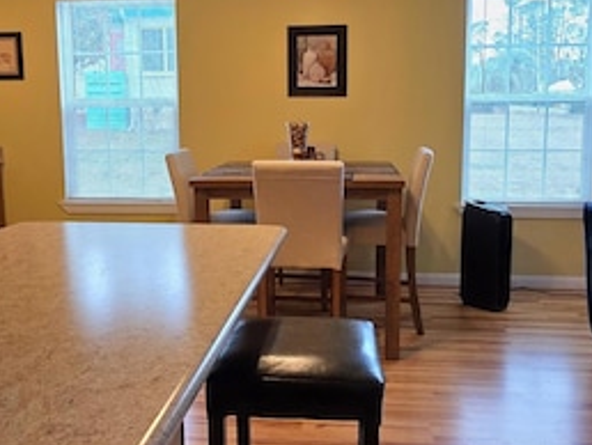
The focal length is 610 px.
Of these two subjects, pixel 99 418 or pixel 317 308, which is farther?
pixel 317 308

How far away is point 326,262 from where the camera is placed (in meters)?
2.99

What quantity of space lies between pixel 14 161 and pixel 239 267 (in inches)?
142

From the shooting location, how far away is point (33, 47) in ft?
13.7

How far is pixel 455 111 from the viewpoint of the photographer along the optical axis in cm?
408

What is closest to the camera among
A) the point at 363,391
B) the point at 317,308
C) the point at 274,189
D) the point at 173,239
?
the point at 363,391

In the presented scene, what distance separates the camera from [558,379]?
288 cm

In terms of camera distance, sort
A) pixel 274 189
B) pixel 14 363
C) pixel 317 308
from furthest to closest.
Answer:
pixel 317 308, pixel 274 189, pixel 14 363

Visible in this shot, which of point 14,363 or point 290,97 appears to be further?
point 290,97

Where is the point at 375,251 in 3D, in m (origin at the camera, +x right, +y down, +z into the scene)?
(0.53, 0.18, 4.23)

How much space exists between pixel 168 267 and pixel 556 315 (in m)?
3.00

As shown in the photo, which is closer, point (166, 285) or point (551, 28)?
point (166, 285)

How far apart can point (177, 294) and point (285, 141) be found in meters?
3.07

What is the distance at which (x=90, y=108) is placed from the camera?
4.30 m

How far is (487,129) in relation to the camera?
163 inches

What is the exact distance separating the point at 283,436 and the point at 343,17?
274 centimetres

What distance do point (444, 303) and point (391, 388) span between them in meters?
1.27

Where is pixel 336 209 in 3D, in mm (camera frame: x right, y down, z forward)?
(183, -70, 2903)

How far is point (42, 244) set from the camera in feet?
5.27

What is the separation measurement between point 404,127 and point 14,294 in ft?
10.8

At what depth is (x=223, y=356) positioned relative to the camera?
4.63 feet

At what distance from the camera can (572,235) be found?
13.7 feet

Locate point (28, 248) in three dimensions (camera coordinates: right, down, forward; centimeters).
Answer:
(-69, 6, 156)
